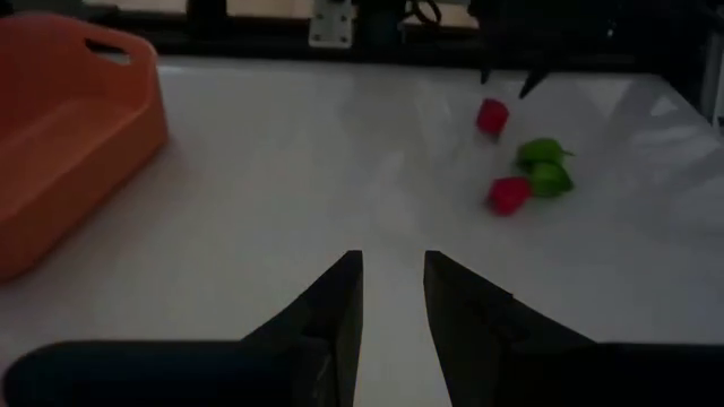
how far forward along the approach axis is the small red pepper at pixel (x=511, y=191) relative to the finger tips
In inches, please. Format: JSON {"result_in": 7.3}
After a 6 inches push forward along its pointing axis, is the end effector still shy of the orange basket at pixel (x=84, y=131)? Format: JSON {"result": true}
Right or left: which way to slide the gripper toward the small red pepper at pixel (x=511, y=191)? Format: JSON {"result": "right"}
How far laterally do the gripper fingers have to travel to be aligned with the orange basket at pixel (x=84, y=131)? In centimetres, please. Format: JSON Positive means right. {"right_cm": -26.1}
